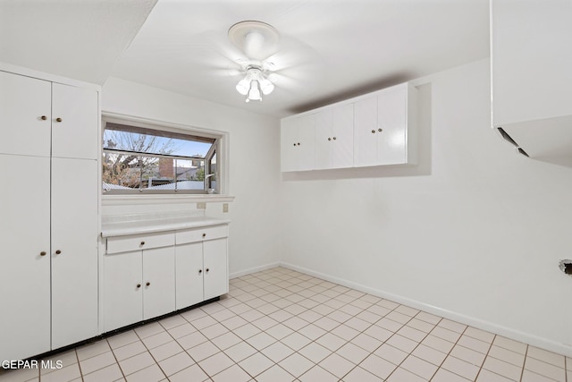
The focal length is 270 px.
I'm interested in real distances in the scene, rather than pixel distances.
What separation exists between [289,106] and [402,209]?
6.67 ft

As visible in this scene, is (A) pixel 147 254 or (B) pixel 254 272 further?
(B) pixel 254 272

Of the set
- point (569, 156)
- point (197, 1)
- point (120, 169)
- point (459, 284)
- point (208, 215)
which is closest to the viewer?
point (197, 1)

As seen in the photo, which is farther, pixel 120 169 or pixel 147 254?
pixel 120 169

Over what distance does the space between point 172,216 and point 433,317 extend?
118 inches

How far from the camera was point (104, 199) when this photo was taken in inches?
105

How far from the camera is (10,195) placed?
1.79 m

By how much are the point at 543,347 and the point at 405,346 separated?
1.06 metres

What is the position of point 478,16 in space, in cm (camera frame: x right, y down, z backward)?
(126, -114, -176)

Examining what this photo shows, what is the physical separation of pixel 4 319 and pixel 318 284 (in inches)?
116

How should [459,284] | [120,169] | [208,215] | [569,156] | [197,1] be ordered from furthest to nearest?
[208,215], [120,169], [459,284], [569,156], [197,1]

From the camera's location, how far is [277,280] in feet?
12.1

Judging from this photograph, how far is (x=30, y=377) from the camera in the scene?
1.75m

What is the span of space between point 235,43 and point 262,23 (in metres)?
0.33

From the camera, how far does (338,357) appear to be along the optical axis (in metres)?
1.99

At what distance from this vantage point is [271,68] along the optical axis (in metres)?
2.52

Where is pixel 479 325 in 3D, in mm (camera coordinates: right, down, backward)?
(1724, 1194, -2387)

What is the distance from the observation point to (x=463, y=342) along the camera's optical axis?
218 centimetres

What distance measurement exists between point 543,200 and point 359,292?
6.54 ft

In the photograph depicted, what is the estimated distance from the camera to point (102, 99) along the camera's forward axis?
2.69 m

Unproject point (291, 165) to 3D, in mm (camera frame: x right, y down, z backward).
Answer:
(82, -368, -3803)

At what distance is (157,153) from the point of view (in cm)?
326

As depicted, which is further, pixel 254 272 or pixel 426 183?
pixel 254 272
